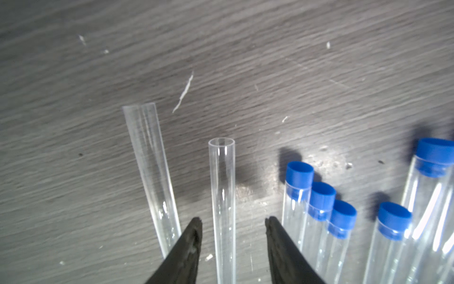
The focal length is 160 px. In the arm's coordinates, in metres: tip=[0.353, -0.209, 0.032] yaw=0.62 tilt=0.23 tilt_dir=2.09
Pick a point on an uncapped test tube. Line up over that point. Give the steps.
Uncapped test tube: at (223, 184)
Where the gripper would land: (228, 209)
Offset right in the image ≈ -0.004 m
Offset up in the image ≈ 0.019 m
Image right, in the arm's axes = (cos(yaw), sin(yaw)) = (cos(0.62), sin(0.62)) = (0.814, 0.581)
Image up, in the arm's axes = (-sin(yaw), cos(yaw)) = (-0.581, 0.814)
Move = offset right * image right + offset up * image up = -0.004 * (0.814, 0.581) + 0.019 * (-0.581, 0.814) = (-0.014, 0.013) m
Goal = tip + move = (0.353, -0.209) + (-0.014, 0.013) = (0.339, -0.196) m
Length of the move = sqrt((-0.014)^2 + 0.013^2) = 0.019 m
Lined up to begin with (within 0.02 m)? 0.019 < 0.02, so yes
